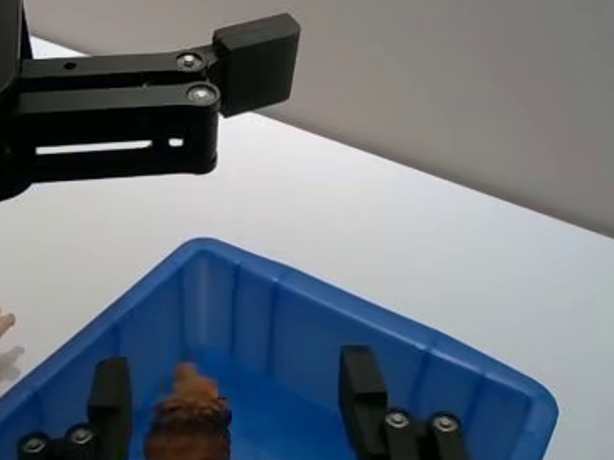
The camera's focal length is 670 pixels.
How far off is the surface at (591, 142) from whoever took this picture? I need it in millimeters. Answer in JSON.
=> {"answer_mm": 473}
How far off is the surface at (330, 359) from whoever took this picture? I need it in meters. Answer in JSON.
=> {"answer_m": 0.323}
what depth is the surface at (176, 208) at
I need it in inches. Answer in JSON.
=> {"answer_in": 18.5}
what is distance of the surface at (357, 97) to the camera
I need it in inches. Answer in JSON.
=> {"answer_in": 21.4}
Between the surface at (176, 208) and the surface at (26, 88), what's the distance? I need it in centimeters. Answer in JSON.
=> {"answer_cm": 35.3}
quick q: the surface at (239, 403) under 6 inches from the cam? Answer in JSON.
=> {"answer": false}
